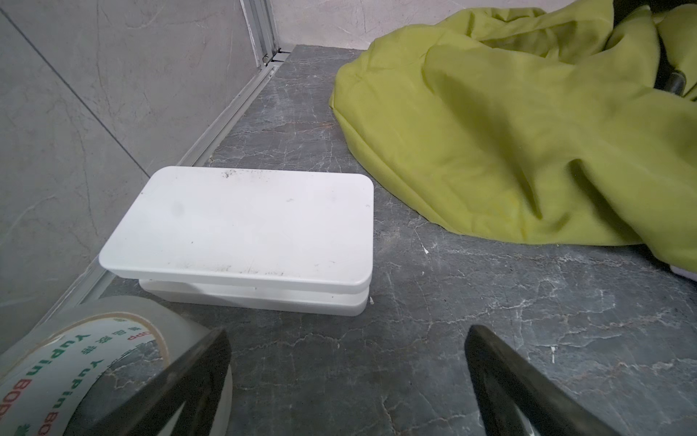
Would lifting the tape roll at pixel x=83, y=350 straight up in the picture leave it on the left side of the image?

Yes.

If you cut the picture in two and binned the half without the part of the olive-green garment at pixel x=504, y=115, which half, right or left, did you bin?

Left.

